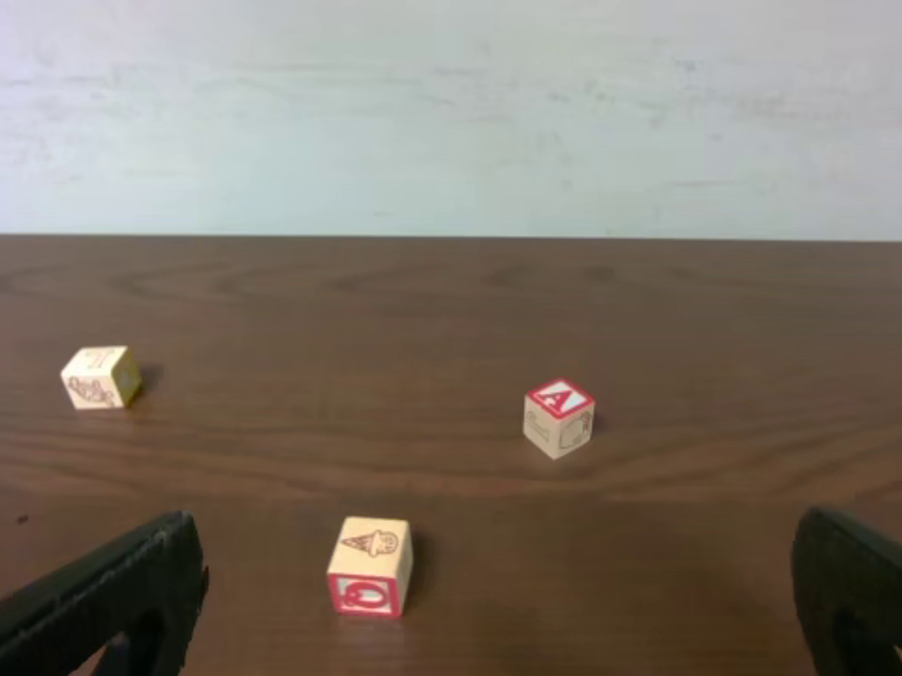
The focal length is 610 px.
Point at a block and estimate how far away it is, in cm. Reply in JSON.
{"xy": [371, 564], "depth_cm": 25.6}
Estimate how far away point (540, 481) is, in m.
0.338
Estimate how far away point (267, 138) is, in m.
0.584
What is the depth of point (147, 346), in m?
0.444
